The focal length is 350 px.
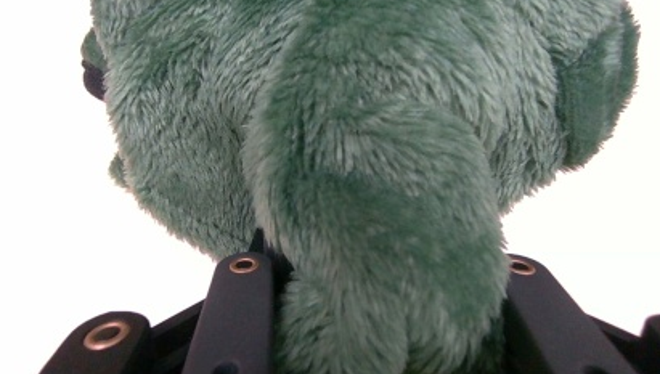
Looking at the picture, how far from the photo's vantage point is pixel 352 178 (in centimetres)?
6.9

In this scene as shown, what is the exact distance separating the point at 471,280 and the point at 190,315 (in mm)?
56

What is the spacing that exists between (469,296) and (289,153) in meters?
0.045

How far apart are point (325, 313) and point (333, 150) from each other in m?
0.032

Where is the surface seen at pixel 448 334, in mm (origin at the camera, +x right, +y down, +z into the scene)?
(21, 27, 62)

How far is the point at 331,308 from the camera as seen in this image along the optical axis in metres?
0.065

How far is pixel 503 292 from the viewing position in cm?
6.7

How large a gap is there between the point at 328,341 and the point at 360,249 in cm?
1.7

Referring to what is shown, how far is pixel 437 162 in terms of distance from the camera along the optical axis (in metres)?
0.067

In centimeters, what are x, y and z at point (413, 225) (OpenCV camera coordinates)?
(1.6, 0.7, 6.6)

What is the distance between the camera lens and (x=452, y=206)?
6.7 centimetres

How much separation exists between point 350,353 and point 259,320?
0.017m

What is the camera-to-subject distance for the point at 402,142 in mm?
67

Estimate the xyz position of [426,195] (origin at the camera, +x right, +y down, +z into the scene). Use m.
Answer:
(0.018, 0.002, 0.066)

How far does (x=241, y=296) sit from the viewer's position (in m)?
0.067

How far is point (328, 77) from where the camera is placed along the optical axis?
0.233 feet

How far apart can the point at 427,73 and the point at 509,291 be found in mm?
46

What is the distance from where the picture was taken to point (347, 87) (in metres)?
0.071
